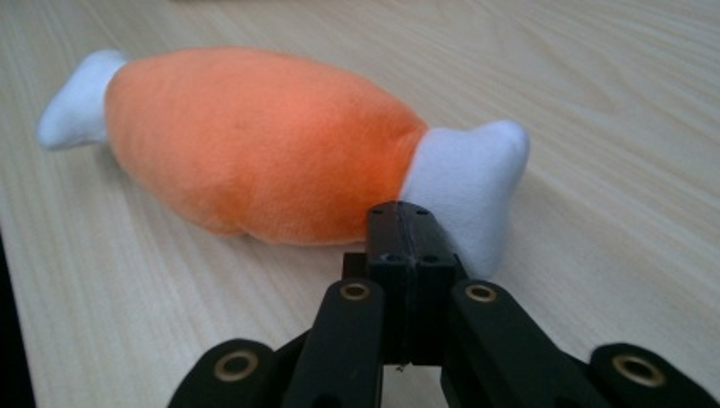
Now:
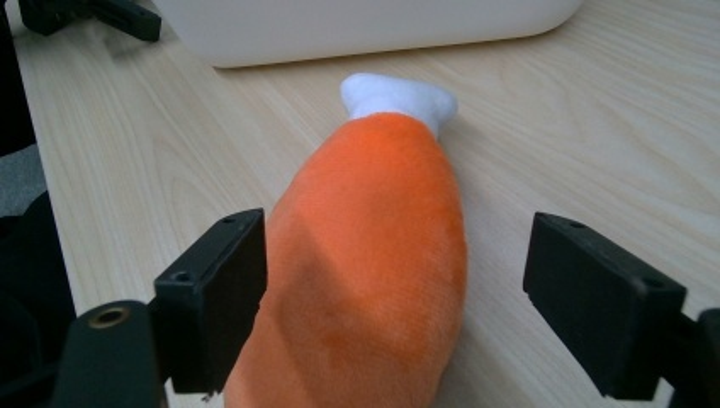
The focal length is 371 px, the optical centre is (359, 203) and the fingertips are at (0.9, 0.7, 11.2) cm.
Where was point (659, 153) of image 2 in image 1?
[568, 66]
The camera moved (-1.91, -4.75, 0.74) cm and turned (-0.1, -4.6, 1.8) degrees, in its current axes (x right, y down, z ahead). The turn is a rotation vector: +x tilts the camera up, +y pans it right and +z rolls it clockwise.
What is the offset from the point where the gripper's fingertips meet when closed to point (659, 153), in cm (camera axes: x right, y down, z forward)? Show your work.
In image 1: (568, 66)
Lens distortion: small
Without the rotation = (568, 66) rotated by (0.1, 4.6, -1.8) degrees = (605, 51)
Disparity in y = 51 - 153 = -102 px
Pixels from centre = 51 - 203 = -152 px
Depth = (focal length * move down - pixels from centre * move ahead) / disparity = (371 * (-4.75) - (-152) * 0.74) / (-102) = (-1762.25 - (-112.48)) / (-102) = -1649.77 / (-102) = 16.2 cm
Right of the camera ~ 13.3 cm
Down from the camera ~ -2.2 cm
From the fingertips = (right, down, depth) - fingertips = (13.3, -2.2, 16.2) - (0.9, 0.7, 11.2) = (12.4, -2.9, 5.0) cm
Is that point where the fingertips would close? no
